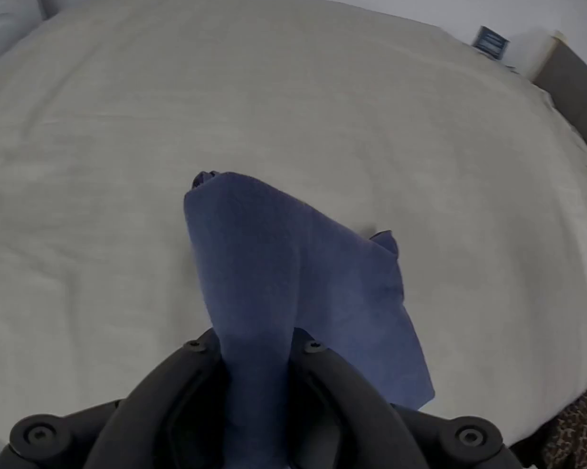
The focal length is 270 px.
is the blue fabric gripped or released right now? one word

gripped

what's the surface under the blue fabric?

a pale grey bed sheet

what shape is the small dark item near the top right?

roughly rectangular

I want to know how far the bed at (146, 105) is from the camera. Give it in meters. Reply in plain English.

In this image, the depth of the bed at (146, 105) is roughly 0.301 m.

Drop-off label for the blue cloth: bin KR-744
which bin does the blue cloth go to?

bin KR-744

